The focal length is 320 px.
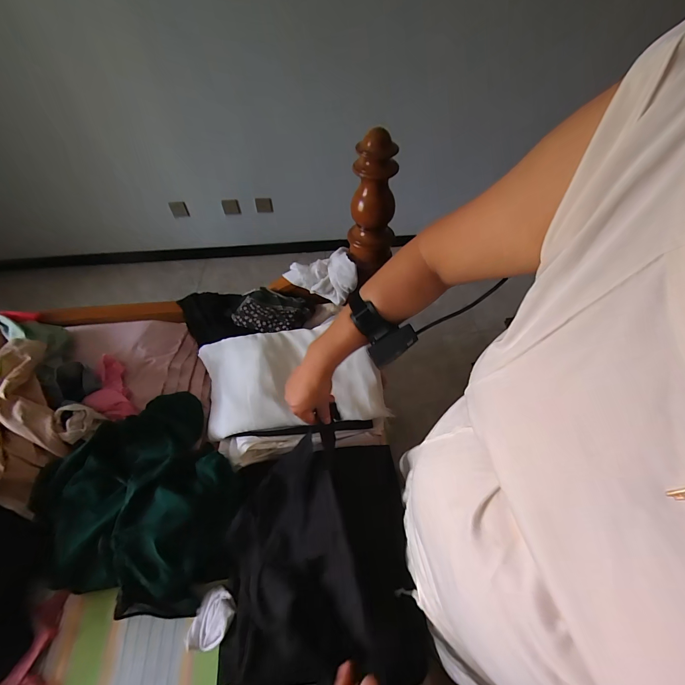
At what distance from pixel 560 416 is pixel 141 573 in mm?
660

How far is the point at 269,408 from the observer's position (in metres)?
0.679

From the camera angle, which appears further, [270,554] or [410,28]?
[410,28]

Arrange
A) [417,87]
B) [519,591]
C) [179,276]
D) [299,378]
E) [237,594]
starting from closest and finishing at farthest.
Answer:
[519,591] < [299,378] < [237,594] < [417,87] < [179,276]

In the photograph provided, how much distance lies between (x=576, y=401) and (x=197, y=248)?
2287 mm

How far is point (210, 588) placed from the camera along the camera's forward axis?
56.8 centimetres

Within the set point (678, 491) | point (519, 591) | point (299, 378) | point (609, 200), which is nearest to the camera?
point (678, 491)

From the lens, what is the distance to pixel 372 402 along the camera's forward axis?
0.715 meters

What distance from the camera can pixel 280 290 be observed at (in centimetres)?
92.9

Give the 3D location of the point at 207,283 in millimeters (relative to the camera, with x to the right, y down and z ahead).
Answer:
(-862, -375, 2028)

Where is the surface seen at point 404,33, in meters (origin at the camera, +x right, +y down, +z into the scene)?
(0.109, -0.546, 0.562)

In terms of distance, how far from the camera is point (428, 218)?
90.8 cm

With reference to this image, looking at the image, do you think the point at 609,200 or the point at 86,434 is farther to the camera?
the point at 86,434

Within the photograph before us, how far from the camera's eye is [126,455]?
0.611 metres

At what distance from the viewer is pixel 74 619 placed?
1.809ft

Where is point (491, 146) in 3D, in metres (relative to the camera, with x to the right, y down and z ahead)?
(0.364, -0.478, 0.777)

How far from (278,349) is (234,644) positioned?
1.680 ft

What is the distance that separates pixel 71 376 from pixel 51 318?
0.438m

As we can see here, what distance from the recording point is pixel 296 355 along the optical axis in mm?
739

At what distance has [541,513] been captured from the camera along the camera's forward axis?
0.205 m

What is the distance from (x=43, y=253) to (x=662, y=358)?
279.6cm

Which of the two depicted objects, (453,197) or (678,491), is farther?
(453,197)

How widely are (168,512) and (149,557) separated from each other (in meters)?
0.074
